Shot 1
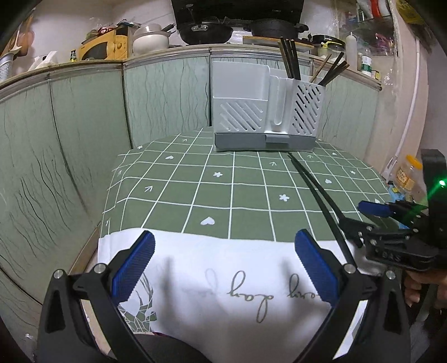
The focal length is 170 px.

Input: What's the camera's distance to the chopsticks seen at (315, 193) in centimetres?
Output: Roughly 23.8 cm.
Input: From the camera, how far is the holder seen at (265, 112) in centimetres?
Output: Roughly 30.9 cm.
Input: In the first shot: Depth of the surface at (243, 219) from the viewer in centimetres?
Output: Roughly 19.6 cm.
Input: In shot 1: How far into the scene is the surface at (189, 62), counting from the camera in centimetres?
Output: Roughly 60.4 cm.
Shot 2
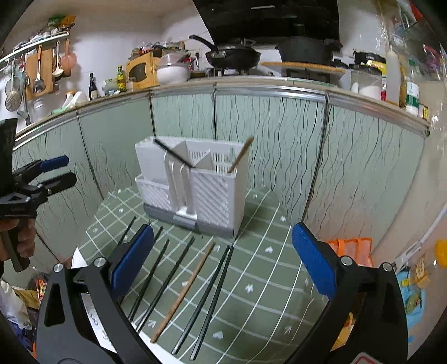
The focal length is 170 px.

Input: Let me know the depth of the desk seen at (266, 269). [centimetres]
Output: Roughly 28.7 cm.
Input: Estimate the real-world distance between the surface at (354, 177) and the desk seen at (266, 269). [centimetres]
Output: Roughly 47.7 cm.
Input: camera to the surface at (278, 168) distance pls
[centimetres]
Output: Roughly 66.6 cm.
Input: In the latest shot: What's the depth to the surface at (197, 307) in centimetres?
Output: Roughly 22.0 cm.
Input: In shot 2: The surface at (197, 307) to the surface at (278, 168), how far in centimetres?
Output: Roughly 57.7 cm.
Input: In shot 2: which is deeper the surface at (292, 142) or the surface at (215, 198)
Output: The surface at (292, 142).
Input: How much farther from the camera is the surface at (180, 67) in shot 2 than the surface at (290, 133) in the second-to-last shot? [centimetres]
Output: 38.9 cm.
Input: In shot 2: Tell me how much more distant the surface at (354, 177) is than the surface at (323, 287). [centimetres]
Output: Roughly 42.1 cm.
